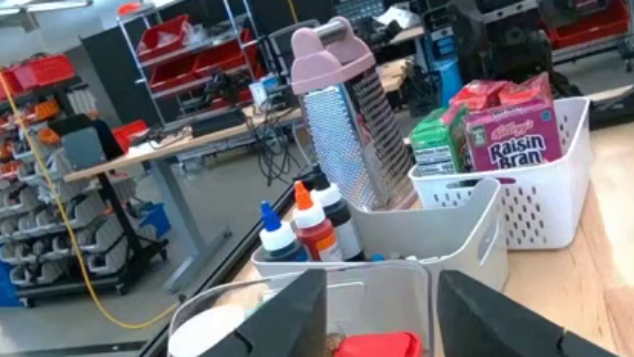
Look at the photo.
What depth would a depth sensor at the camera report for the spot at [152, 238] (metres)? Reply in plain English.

The estimated depth of the spot at [152, 238] from the camera is 3.40 meters.

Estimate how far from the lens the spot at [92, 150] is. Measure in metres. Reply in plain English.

The estimated depth of the spot at [92, 150] from the camera is 2.67 meters.

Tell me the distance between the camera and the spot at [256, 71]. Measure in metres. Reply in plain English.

The range from the camera to the spot at [256, 71] is 5.22 meters.

